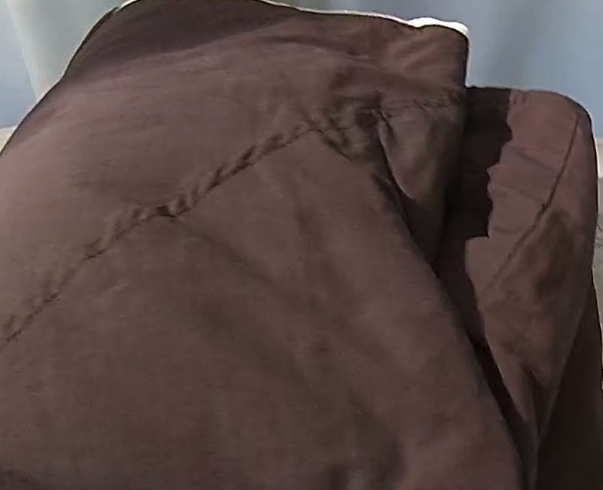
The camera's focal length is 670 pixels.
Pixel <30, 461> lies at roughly 19.5 centimetres from the camera.
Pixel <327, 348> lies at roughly 20.2 centimetres from the camera.
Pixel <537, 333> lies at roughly 22.1 centimetres from the camera.
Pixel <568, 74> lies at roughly 56.6 centimetres from the camera.
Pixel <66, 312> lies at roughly 22.1 centimetres from the camera.
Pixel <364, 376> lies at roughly 19.5 centimetres from the camera.
